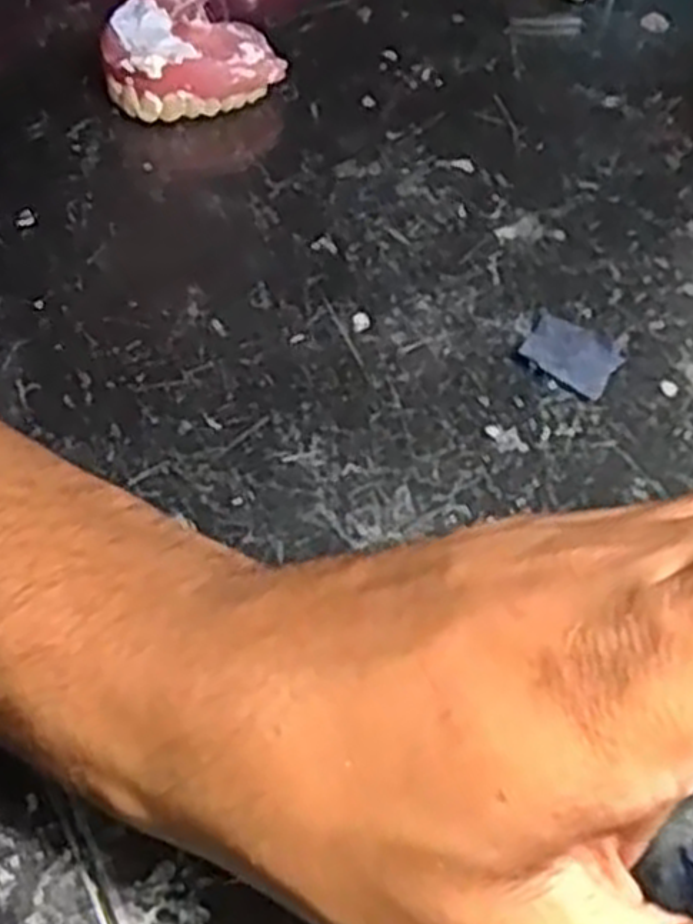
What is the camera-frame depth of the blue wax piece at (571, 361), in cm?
32.0
